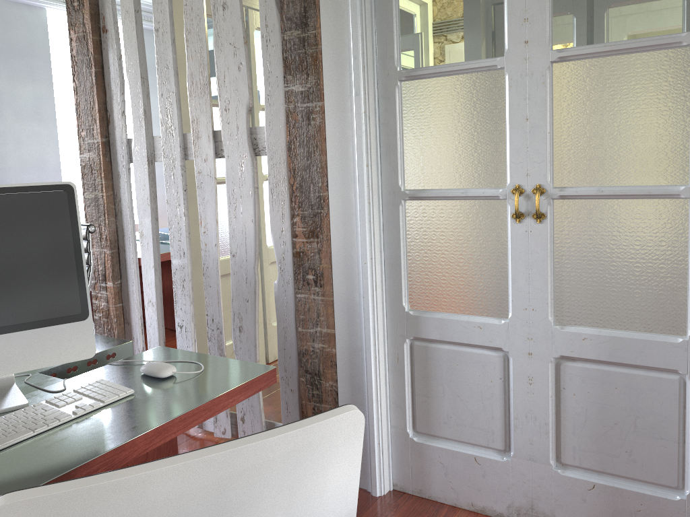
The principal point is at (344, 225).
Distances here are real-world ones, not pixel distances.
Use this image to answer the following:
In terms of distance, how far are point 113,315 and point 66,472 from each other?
80.7 inches

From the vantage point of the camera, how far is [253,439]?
0.70 m

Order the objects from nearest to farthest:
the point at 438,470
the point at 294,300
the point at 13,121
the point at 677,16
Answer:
the point at 677,16 → the point at 438,470 → the point at 294,300 → the point at 13,121

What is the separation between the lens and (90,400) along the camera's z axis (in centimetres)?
130

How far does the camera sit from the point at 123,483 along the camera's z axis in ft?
2.05

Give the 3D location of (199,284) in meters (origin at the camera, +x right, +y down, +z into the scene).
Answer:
(-0.76, 0.31, 3.11)

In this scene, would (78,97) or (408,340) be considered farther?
(78,97)

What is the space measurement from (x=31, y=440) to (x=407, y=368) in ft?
4.35

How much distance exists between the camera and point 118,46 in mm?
2781

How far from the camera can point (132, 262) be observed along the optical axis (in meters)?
2.89

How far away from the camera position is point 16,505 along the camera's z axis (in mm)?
587

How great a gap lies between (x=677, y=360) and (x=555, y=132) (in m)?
0.74

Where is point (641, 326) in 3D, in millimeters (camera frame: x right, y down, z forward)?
(871, 298, 1750)

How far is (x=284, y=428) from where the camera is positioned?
72 cm

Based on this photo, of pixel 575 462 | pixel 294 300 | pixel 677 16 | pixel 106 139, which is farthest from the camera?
pixel 106 139

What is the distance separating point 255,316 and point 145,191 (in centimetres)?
82

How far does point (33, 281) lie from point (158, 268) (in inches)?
58.6

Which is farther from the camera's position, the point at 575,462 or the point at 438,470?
the point at 438,470

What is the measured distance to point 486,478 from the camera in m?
2.04

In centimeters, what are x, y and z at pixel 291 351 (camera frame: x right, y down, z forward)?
(-22, 52, 243)

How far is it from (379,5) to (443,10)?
9.2 inches

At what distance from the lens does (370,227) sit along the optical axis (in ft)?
6.91

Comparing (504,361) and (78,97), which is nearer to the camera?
(504,361)
